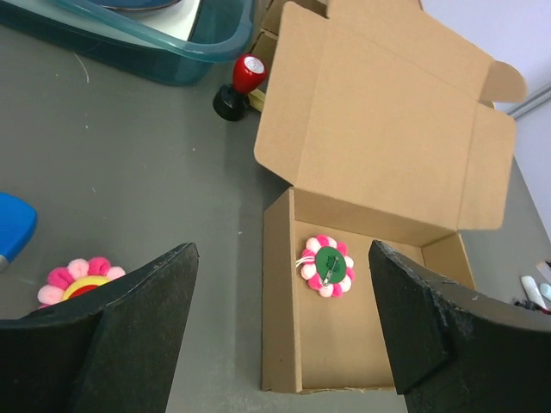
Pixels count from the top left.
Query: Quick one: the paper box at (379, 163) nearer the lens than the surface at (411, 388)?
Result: nope
